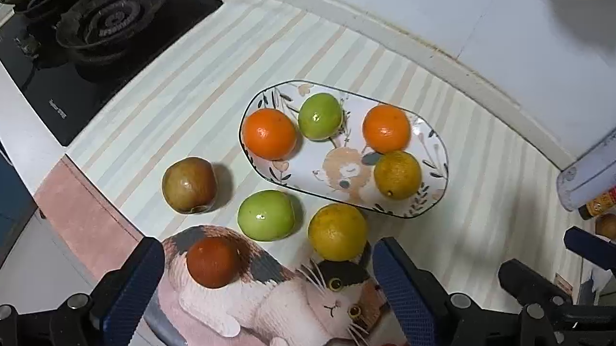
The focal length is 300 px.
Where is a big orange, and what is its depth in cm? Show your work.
Position in the image: (268, 131)
Endpoints: (244, 121), (293, 146)
Size in pixels = sqrt((293 - 244)^2 + (146 - 121)^2) = 55 px
Real size ≈ 6.4 cm
Distance from the camera = focal length * real size / size in pixels = 300 * 6.4 / 55 = 34.9 cm
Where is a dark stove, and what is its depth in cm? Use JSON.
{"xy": [71, 46], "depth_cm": 42.2}
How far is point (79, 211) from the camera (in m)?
0.345
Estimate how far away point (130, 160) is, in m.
0.380
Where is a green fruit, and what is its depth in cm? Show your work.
Position in the image: (266, 213)
Endpoints: (237, 215), (294, 215)
Size in pixels = 294 - 237 = 57 px
Real size ≈ 5.9 cm
Distance from the camera = focal length * real size / size in pixels = 300 * 5.9 / 57 = 31.1 cm
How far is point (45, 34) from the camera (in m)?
0.528
